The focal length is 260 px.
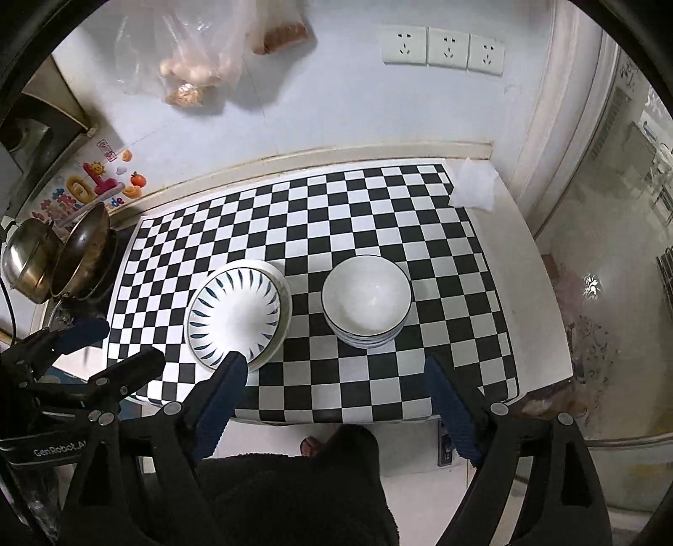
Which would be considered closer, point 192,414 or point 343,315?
point 192,414

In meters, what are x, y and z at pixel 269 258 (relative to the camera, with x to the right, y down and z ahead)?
(-0.117, -0.046, 0.461)

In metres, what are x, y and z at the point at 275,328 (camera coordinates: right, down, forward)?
(-0.082, 0.063, 0.353)

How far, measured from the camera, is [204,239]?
515 mm

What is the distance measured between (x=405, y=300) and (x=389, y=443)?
2.832 ft

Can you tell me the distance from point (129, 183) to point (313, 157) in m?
0.56

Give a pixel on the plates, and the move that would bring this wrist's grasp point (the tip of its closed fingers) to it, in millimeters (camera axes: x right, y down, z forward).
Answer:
[237, 313], offset (-160, 14, 274)

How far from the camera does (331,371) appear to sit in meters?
0.35

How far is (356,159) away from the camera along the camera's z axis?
21.76 inches

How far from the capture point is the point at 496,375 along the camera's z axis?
307mm

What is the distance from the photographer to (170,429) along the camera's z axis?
6.2 cm

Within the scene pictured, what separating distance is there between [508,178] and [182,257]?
77.4 cm

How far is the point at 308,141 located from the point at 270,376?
1.606ft

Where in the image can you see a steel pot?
(30,261)

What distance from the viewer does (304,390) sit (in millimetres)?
342

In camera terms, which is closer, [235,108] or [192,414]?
[192,414]

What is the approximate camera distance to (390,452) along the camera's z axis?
0.86 m

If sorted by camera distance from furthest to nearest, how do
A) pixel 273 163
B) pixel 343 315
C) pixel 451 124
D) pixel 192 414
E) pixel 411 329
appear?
pixel 273 163 > pixel 451 124 > pixel 411 329 > pixel 343 315 > pixel 192 414

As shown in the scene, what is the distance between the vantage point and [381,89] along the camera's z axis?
1.316 ft
